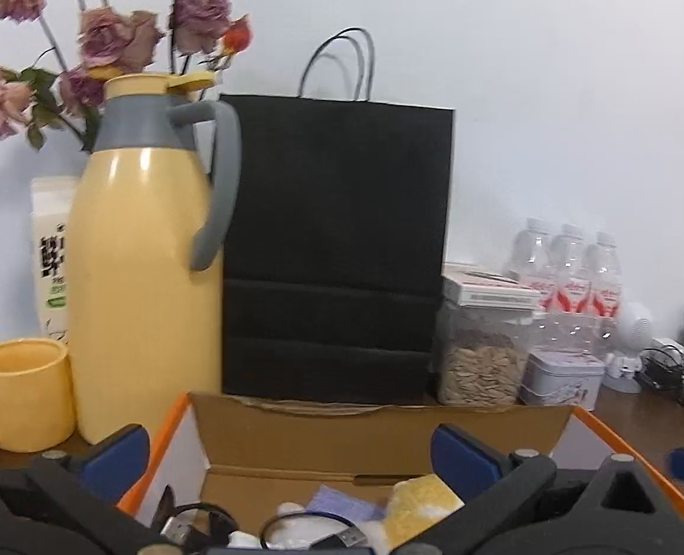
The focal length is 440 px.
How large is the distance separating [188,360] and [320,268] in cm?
18.0

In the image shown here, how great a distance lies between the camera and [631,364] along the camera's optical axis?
0.58 metres

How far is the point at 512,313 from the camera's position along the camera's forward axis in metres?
0.44

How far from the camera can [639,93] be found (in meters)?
0.56

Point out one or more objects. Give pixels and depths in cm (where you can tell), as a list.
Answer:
- yellow mug (19, 394): 27.5 cm
- box (377, 435): 31.9 cm
- black paper bag (335, 243): 45.7 cm
- yellow jug (146, 291): 30.1 cm
- cable (351, 536)

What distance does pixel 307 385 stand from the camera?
1.536ft

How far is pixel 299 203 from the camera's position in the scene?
45.1 centimetres

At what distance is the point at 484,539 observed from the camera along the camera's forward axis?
0.06 metres

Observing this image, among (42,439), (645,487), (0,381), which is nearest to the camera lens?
(645,487)

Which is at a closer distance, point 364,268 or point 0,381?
point 0,381

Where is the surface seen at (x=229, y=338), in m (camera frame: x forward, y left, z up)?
(0.459, 0.120, -0.065)

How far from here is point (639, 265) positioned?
2.003 ft

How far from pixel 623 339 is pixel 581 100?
1.178 feet

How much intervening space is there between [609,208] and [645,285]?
15.2cm

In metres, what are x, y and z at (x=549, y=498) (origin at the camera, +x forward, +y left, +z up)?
(0.081, -0.048, -0.047)

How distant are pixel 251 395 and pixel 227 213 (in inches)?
9.51

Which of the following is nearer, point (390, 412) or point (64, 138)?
point (390, 412)

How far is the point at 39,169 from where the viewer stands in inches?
20.18
